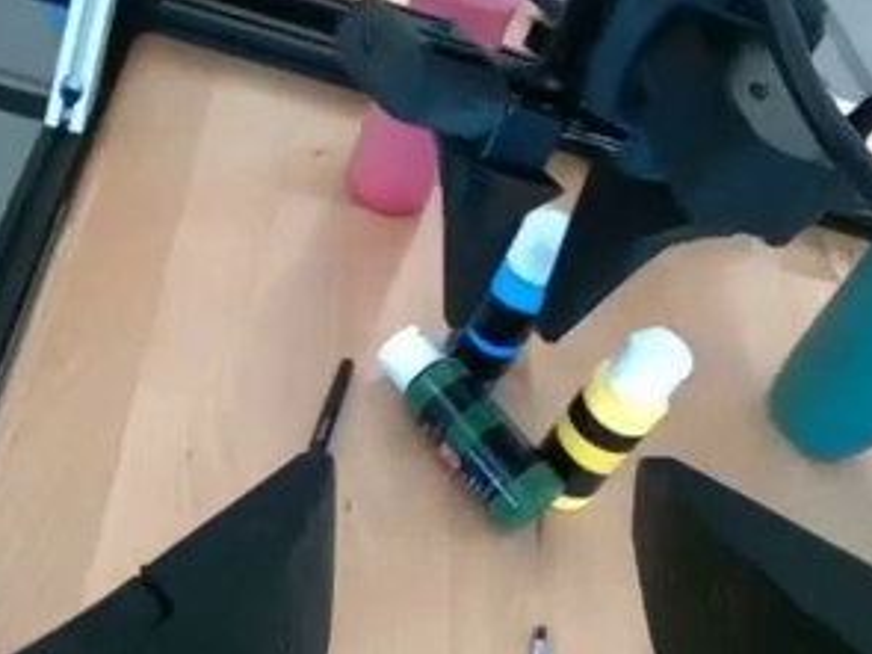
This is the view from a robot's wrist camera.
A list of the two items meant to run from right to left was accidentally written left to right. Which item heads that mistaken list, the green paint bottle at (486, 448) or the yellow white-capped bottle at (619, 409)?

The green paint bottle.

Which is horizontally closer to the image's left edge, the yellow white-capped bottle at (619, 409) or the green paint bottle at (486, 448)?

The green paint bottle.

